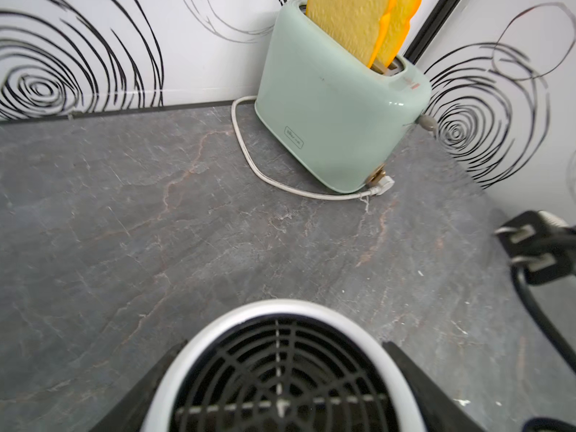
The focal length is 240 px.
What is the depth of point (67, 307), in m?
0.221
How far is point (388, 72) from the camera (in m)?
0.311
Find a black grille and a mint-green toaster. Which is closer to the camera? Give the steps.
Black grille: at (282, 374), depth ≈ 7.3 cm
Mint-green toaster: at (338, 112), depth ≈ 31.0 cm
Comparison: 7.3 < 31.0
Answer: black grille
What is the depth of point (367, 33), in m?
0.271
